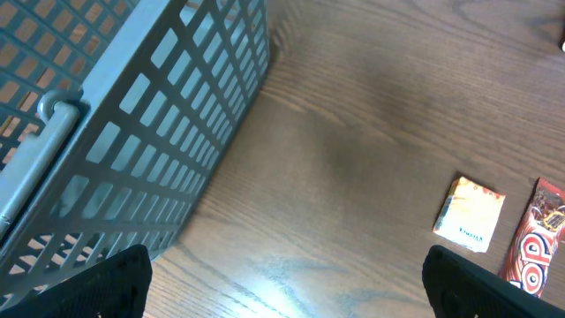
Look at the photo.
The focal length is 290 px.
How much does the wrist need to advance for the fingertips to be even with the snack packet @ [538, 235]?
approximately 18.2 cm
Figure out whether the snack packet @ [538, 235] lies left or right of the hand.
right
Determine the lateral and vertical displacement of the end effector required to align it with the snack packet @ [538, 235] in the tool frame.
29.0 cm right / 14.8 cm down
